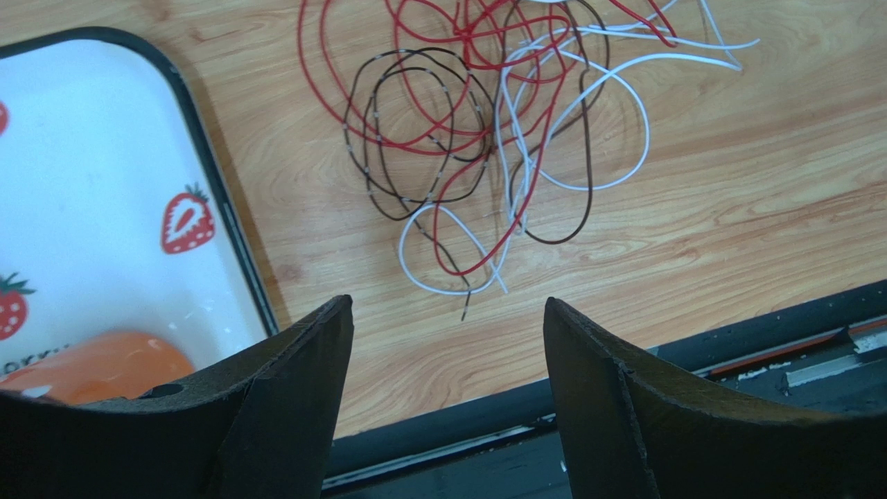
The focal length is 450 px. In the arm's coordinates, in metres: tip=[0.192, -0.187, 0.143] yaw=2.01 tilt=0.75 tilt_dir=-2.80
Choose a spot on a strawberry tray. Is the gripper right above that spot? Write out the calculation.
Strawberry tray: at (125, 248)
Going straight down, the gripper lands at: (429, 257)
Error right in the picture ≈ -0.177 m
Error up in the picture ≈ 0.006 m
Picture right, in the arm's axes = (cos(yaw), sin(yaw)) = (cos(2.01), sin(2.01)) = (-0.425, 0.905)
Picture up, in the arm's axes = (-sin(yaw), cos(yaw)) = (-0.905, -0.425)
Move = error right × picture right + error up × picture up = -0.177 × (-0.425, 0.905) + 0.006 × (-0.905, -0.425) = (0.070, -0.163) m
Goal = tip + move = (0.192, -0.187) + (0.070, -0.163) = (0.262, -0.350) m
Length of the move = √(0.070² + (-0.163)²) = 0.177 m
Lined up (within 0.02 m)? 0.177 ≥ 0.02, so no
